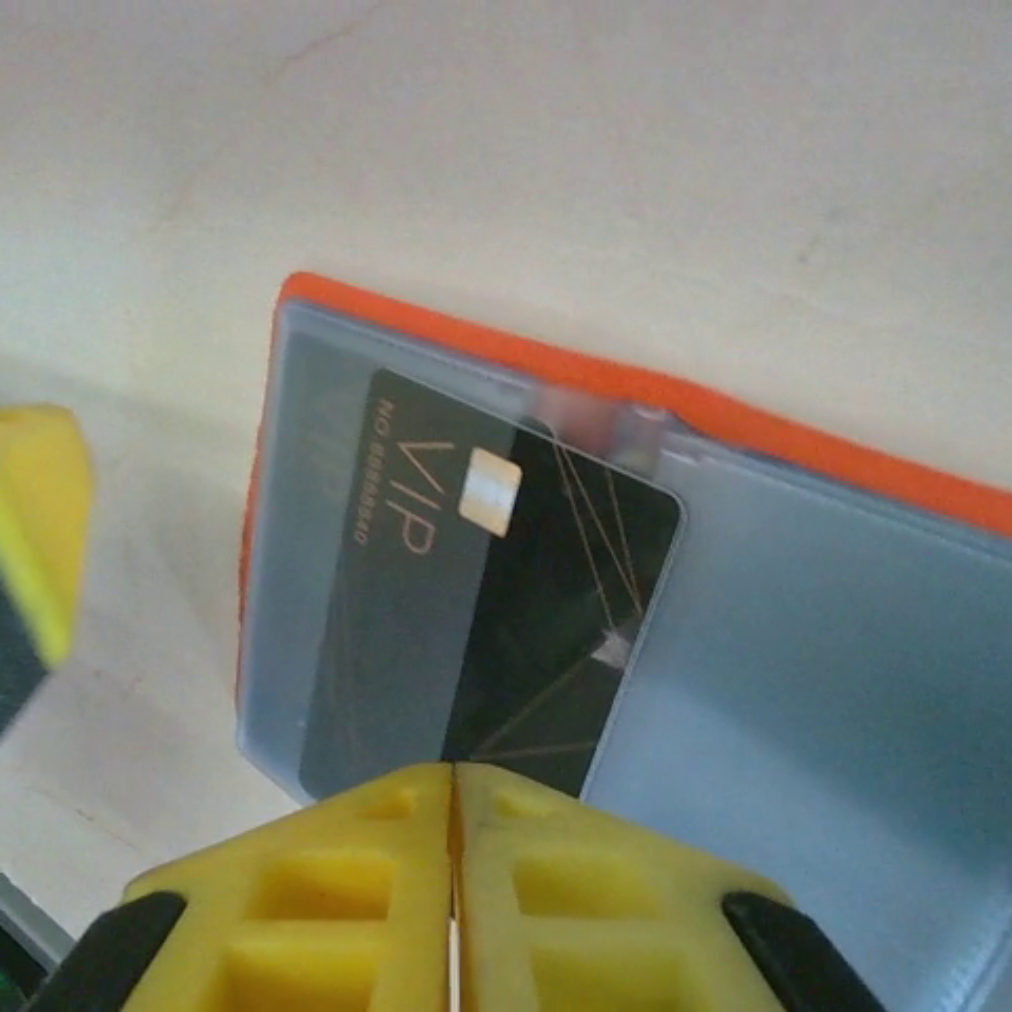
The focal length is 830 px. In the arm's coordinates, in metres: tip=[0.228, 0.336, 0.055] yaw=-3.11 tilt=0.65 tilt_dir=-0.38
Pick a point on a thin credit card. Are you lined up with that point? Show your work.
Thin credit card: pixel (502, 557)
Spot straight below the gripper: (599, 684)
Error right in the image ≈ -0.018 m
Error up in the image ≈ 0.017 m
Image right, in the arm's axes = (cos(yaw), sin(yaw)) = (cos(-3.11), sin(-3.11)) = (-1.000, -0.032)
Image up, in the arm's axes = (-sin(yaw), cos(yaw)) = (0.032, -1.000)
Move = error right × image right + error up × image up = -0.018 × (-1.000, -0.032) + 0.017 × (0.032, -1.000) = (0.019, -0.016) m
New position = tip + move = (0.228, 0.336) + (0.019, -0.016) = (0.247, 0.320) m
Distance to move = √(0.019² + (-0.016)²) = 0.025 m
Lined up (within 0.02 m)? 0.025 ≥ 0.02, so no
